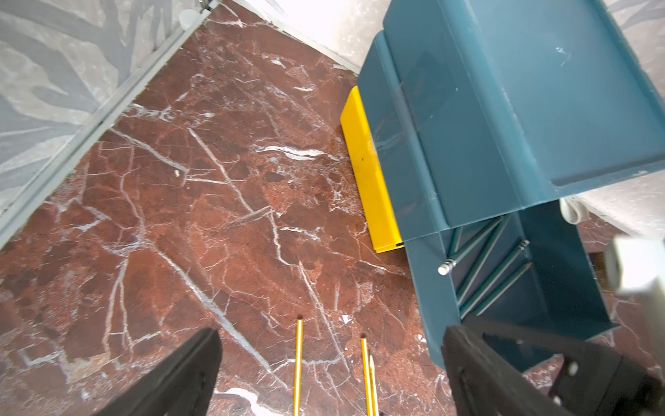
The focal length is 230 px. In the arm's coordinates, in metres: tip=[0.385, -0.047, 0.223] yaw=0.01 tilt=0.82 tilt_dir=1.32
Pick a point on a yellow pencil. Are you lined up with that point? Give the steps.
Yellow pencil: pixel (299, 345)
Going straight down, the gripper lands at: (286, 305)
Error right in the picture ~ 0.017 m
Error up in the picture ~ -0.042 m
Picture right, in the arm's axes = (cos(yaw), sin(yaw)) = (cos(0.01), sin(0.01)) = (1.000, 0.010)
Picture up, in the arm's axes = (-sin(yaw), cos(yaw)) = (-0.010, 1.000)
Move = error right * picture right + error up * picture up = 0.017 * (1.000, 0.010) + (-0.042) * (-0.010, 1.000) = (0.017, -0.042) m
Goal = tip + move = (0.385, -0.047) + (0.017, -0.042) = (0.402, -0.089) m
Distance to move = sqrt(0.017**2 + (-0.042)**2) = 0.045 m
Lined up (within 0.02 m)? 0.045 >= 0.02, so no
